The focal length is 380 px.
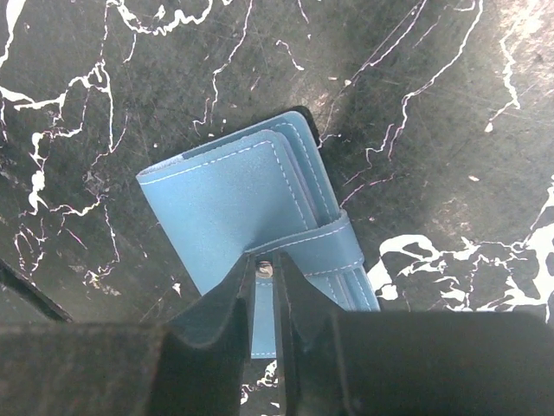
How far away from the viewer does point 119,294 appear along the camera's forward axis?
0.744 ft

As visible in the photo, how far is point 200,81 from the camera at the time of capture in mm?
147

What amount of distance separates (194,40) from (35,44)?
3.20 inches

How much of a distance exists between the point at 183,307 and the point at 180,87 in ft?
0.399

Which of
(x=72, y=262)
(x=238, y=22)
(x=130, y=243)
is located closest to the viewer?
(x=238, y=22)

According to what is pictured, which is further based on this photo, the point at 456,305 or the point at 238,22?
the point at 456,305

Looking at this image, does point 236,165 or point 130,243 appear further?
point 130,243

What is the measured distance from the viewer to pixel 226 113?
149mm

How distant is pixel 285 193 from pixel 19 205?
17.6cm

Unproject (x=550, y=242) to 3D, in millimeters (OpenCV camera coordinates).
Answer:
(95, 12, 131)

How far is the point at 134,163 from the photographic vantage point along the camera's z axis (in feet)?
0.578

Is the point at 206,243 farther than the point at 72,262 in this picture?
No

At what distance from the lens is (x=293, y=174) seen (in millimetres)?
140

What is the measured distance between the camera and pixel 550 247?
0.132m

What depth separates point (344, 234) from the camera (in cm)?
14.4

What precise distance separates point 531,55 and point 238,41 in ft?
0.304

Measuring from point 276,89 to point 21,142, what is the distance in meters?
0.148

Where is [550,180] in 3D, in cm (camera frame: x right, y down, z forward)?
(8.9, -0.9, 12.3)

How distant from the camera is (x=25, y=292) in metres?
0.273

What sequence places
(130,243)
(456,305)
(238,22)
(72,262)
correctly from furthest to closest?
(72,262) > (130,243) > (456,305) > (238,22)

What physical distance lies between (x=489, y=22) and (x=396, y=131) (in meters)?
0.040

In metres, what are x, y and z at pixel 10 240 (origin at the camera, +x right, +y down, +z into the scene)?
(-0.174, 0.021, 0.239)

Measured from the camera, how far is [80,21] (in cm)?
15.2
